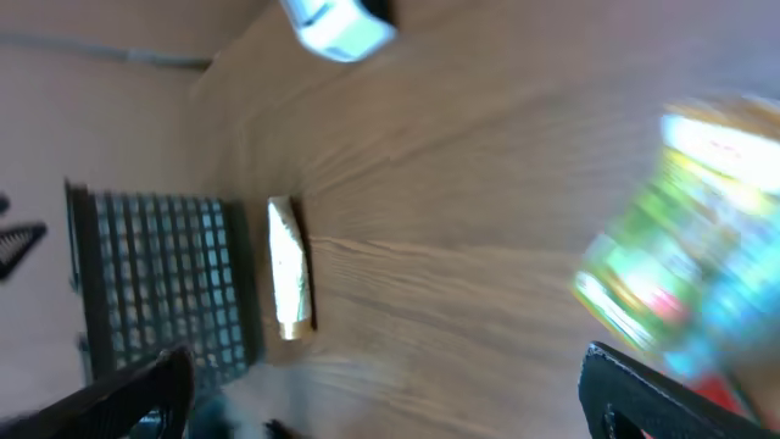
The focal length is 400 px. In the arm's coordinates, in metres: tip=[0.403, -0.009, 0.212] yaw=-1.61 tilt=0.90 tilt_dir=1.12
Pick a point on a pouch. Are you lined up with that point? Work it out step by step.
Pouch: pixel (664, 262)
Where the gripper would land if lowered straight down: (635, 262)
Offset right in the picture ~ 0.014 m
Offset up in the picture ~ 0.003 m
Picture right, in the arm's axes = (cos(yaw), sin(yaw)) = (cos(-1.61), sin(-1.61)) = (-0.039, -0.999)
Picture up, in the arm's axes = (-sin(yaw), cos(yaw)) = (0.999, -0.039)
Move = offset right * picture right + offset up * picture up = 0.014 * (-0.039, -0.999) + 0.003 * (0.999, -0.039) = (0.002, -0.014) m
New position = tip + move = (0.403, -0.009) + (0.002, -0.014) = (0.405, -0.023) m
Distance to move = sqrt(0.002**2 + (-0.014)**2) = 0.014 m
Lined up (within 0.02 m)? 0.014 < 0.02, so yes
